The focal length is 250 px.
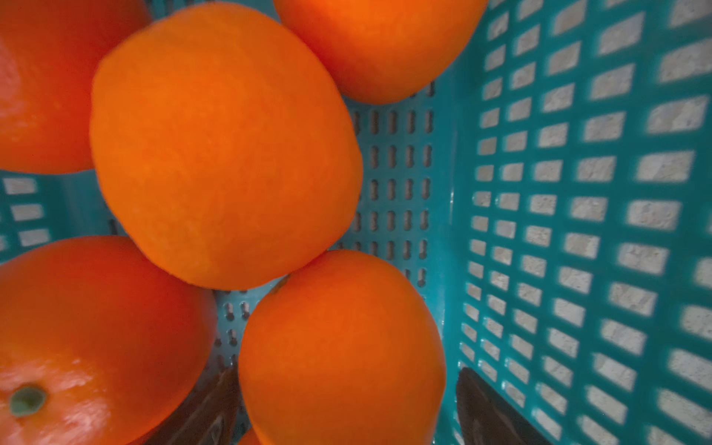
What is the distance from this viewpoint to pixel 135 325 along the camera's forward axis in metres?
0.088

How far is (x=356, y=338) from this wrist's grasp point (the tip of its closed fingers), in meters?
0.030

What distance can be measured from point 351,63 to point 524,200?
8.4cm

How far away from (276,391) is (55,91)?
4.07 inches

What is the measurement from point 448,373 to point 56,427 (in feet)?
0.581

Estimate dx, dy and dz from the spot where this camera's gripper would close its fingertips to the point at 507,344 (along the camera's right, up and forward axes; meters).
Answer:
(0.074, 0.001, 0.022)

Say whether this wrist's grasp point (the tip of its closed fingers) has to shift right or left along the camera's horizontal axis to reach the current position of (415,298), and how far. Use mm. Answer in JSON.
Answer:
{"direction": "right", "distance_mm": 24}

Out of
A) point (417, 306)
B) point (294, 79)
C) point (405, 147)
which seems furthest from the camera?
point (405, 147)

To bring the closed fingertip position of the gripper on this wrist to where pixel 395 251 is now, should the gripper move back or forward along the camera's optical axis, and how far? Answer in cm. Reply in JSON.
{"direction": "forward", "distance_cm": 5.0}

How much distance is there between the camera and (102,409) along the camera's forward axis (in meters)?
0.082

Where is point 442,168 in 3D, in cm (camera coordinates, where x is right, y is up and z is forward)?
(5.2, 3.2, 13.7)

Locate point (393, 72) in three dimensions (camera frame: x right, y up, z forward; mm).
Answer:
(14, 47, 78)

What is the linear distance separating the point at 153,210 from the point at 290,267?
0.130 ft

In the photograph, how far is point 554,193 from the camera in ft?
0.297

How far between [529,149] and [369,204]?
7.4 cm

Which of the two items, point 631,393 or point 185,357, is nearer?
point 631,393

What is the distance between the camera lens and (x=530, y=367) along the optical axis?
0.107 metres

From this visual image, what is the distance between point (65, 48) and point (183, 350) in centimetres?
10.0

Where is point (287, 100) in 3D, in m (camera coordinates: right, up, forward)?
(-0.015, 0.031, 0.063)

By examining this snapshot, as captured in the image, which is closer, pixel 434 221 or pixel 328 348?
pixel 328 348

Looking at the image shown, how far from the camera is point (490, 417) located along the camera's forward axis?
0.072 meters

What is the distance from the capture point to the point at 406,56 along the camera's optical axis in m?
0.073

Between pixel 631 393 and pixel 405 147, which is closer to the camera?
pixel 631 393

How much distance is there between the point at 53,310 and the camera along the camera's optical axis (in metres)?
0.078

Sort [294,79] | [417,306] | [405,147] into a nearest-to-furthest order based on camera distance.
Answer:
[294,79], [417,306], [405,147]

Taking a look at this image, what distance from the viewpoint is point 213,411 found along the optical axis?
7.7cm

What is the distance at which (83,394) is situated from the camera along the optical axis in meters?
0.079
